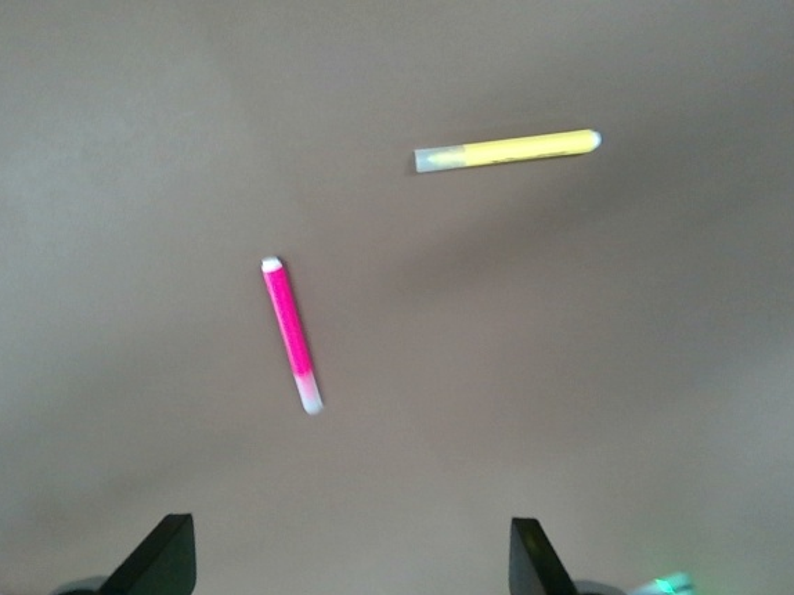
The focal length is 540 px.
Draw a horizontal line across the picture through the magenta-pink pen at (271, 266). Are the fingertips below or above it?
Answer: below
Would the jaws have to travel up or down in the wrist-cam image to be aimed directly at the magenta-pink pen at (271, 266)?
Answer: up
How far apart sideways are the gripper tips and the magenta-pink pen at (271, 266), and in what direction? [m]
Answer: left 0.08m
